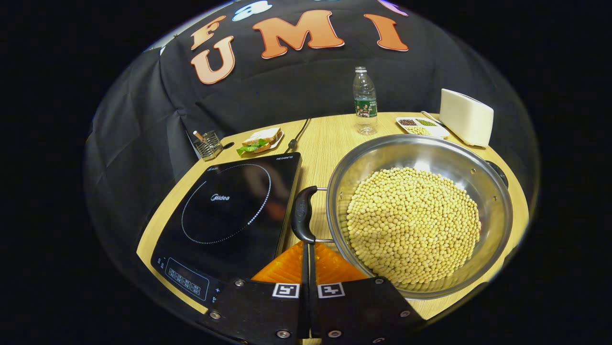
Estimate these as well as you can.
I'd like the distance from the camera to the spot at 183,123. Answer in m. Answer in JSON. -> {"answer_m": 0.596}
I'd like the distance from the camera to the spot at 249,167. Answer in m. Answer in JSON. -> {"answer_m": 0.292}
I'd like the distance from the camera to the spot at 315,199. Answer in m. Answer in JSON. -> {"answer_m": 0.262}
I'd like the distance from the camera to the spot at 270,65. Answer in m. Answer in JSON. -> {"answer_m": 0.492}
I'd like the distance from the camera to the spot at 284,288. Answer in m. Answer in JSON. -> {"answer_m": 0.060}
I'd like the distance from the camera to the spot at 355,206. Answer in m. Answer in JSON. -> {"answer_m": 0.209}
